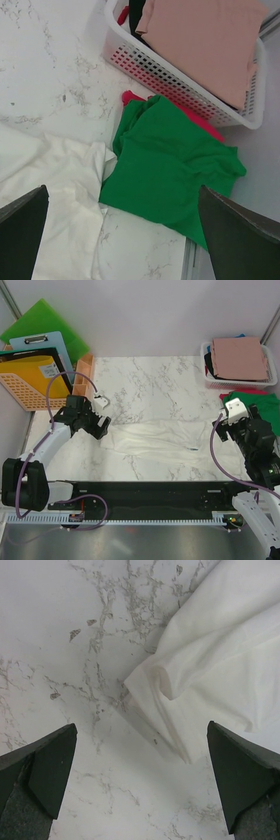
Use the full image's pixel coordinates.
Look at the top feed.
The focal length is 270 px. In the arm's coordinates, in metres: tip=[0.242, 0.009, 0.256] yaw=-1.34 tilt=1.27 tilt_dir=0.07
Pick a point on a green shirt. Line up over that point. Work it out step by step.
Green shirt: pixel (171, 166)
Going straight down, the gripper lands at: (39, 230)
Offset right in the picture ~ 0.183 m
Offset up in the picture ~ 0.101 m
Picture right, in the arm's axes = (cos(yaw), sin(yaw)) = (cos(-1.34), sin(-1.34)) = (0.229, -0.973)
Picture up, in the arm's axes = (-sin(yaw), cos(yaw)) = (0.973, 0.229)
Move = offset right * picture right + offset up * picture up = 0.183 * (0.229, -0.973) + 0.101 * (0.973, 0.229) = (0.140, -0.155) m
Target = tip + move = (0.242, 0.009) + (0.140, -0.155) = (0.382, -0.146) m
Distance to move = sqrt(0.140**2 + (-0.155)**2) = 0.209 m
Already lined up (within 0.02 m)? 0.209 >= 0.02, so no
